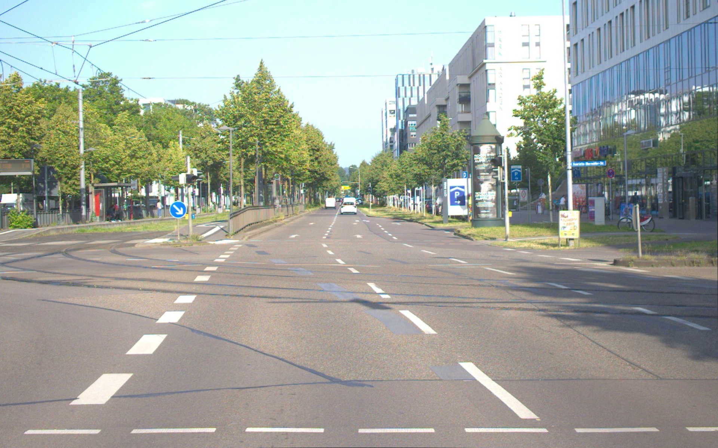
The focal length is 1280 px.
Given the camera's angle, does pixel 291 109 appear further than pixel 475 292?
Yes

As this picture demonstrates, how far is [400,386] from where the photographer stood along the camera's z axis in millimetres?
10016

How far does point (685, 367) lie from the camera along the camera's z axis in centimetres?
1122

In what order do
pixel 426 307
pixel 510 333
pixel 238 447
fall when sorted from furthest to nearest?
1. pixel 426 307
2. pixel 510 333
3. pixel 238 447

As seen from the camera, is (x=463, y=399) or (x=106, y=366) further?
(x=106, y=366)

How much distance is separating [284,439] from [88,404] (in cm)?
199

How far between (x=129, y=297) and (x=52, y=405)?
10.1 metres

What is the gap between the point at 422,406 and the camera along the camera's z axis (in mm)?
9080

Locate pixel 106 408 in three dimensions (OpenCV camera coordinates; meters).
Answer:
(-1.78, 1.34, 9.10)

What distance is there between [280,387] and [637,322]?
5951 millimetres

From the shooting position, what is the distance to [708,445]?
7.78 m

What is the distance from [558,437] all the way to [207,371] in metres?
3.89

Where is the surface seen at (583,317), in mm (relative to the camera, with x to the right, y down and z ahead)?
(2718, 1167, 15313)

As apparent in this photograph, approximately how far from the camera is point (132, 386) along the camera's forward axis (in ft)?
33.2

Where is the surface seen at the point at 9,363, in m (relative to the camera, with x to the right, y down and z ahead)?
(-3.13, 1.30, 11.58)

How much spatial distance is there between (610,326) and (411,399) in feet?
17.5

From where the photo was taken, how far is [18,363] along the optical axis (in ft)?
38.1

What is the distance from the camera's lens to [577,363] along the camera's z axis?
11425mm

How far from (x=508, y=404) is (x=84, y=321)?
24.7 feet

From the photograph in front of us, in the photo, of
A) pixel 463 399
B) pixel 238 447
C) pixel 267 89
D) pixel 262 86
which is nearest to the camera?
pixel 238 447

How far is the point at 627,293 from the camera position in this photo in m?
19.0

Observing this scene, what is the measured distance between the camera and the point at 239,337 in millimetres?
13500

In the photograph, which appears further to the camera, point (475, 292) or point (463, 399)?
point (475, 292)
